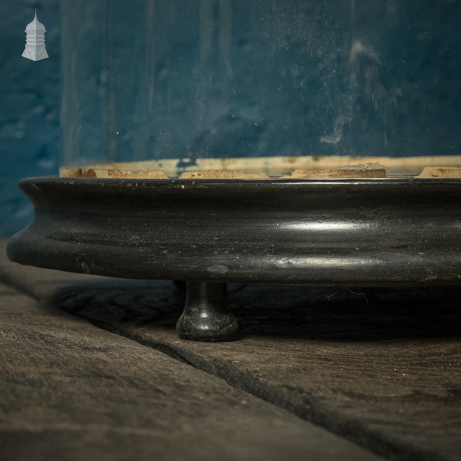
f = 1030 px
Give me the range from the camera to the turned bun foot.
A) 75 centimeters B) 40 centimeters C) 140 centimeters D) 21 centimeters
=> B
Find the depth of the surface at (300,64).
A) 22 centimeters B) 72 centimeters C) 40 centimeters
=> C
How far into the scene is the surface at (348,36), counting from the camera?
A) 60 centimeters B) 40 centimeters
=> B
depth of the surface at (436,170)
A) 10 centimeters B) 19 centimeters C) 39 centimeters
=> C
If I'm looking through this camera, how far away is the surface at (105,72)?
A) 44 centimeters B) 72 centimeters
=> A
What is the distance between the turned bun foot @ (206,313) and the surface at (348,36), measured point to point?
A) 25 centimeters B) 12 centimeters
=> B
